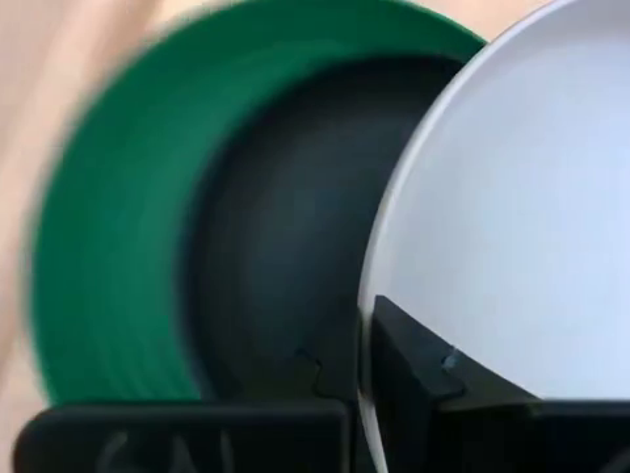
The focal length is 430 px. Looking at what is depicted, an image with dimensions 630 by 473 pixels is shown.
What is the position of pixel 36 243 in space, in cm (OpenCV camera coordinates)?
(-10.5, 0.3, 16.0)

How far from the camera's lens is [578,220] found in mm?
127

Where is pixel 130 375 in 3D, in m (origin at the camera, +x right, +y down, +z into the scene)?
(-0.075, 0.056, 0.172)

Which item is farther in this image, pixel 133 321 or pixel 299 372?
pixel 133 321

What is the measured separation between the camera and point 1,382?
205 millimetres

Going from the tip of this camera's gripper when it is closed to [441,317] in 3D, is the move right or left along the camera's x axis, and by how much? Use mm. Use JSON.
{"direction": "right", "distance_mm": 23}

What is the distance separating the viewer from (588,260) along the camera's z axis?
12.8cm

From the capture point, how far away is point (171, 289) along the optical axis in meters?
0.182

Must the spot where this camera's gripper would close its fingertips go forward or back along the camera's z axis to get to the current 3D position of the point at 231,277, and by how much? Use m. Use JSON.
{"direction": "forward", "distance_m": 0.073}

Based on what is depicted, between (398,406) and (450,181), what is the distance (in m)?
0.066

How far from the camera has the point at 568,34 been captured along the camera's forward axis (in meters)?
0.120

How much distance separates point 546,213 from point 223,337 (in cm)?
12.7

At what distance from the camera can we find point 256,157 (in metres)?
0.195

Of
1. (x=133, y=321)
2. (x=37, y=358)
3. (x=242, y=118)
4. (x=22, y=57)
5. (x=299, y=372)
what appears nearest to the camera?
(x=299, y=372)

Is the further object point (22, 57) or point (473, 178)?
point (22, 57)

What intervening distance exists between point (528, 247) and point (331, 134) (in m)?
0.107

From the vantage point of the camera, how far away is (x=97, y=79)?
0.237 m

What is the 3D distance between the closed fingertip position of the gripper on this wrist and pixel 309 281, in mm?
79

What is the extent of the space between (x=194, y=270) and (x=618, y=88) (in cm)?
16.4

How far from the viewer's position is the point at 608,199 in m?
0.129

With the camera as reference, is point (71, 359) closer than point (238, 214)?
Yes

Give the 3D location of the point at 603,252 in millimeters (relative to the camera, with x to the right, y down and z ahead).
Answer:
(88, 5, 129)

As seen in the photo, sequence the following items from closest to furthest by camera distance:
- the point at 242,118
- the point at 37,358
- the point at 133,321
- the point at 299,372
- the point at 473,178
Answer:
the point at 299,372 → the point at 473,178 → the point at 37,358 → the point at 133,321 → the point at 242,118

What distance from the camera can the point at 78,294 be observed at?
168 mm

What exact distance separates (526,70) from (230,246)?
0.127 metres

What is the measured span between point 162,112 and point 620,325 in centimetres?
19.3

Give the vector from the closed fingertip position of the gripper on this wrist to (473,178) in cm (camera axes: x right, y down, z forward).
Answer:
(3.3, -3.6, 1.0)
